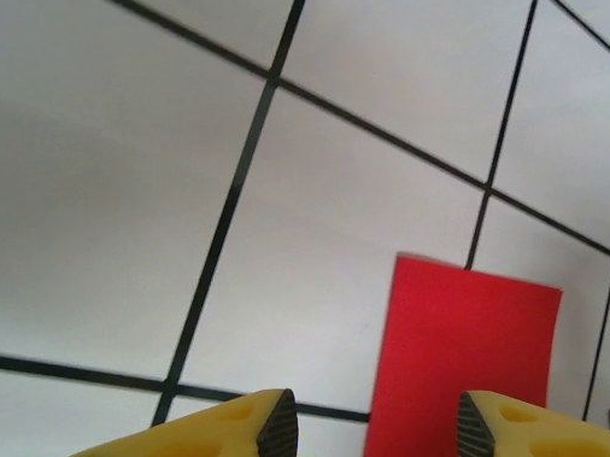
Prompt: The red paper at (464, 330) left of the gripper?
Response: Nope

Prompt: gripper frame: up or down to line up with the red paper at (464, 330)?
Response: down

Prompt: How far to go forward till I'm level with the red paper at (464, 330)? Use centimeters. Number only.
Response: 9

